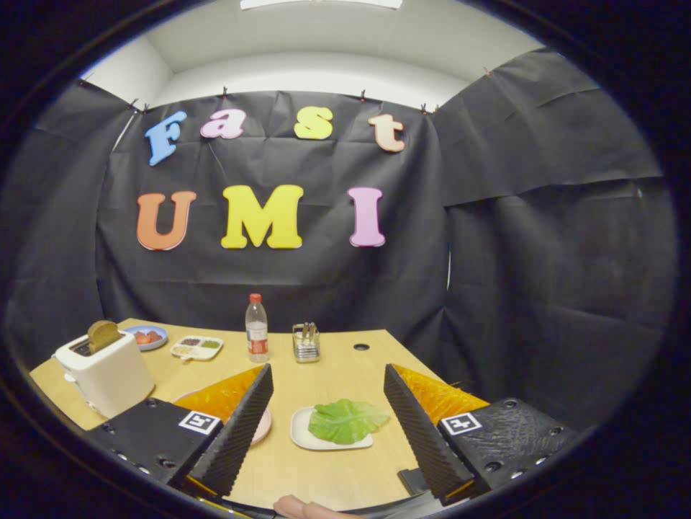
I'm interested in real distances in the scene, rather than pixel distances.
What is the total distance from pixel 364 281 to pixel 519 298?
0.681m

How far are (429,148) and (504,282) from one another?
888 mm

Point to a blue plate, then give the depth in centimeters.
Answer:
(148, 336), 54.5 centimeters

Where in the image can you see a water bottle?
(258,328)

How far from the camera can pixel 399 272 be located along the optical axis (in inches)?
42.28

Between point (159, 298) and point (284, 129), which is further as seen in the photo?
point (284, 129)

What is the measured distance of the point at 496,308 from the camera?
0.743 meters

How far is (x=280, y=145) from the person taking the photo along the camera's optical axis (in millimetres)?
954

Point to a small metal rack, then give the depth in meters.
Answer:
(306, 342), 0.627 meters

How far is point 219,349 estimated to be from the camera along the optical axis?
0.624 metres

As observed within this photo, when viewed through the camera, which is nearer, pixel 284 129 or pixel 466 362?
pixel 466 362

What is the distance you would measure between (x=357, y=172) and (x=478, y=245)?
67.1 cm

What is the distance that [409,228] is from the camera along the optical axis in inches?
42.25

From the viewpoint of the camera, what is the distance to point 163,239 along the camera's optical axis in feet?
2.703

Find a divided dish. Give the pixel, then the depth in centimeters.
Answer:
(196, 347), 56.9 centimeters

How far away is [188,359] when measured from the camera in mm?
515

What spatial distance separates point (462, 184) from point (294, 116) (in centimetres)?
92.3

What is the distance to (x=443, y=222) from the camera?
1.066 metres

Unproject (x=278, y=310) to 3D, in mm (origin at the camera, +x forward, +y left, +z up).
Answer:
(967, 291, -255)

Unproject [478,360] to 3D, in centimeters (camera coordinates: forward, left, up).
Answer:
(77.5, -56.9, -48.3)

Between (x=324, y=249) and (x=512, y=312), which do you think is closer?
(x=512, y=312)
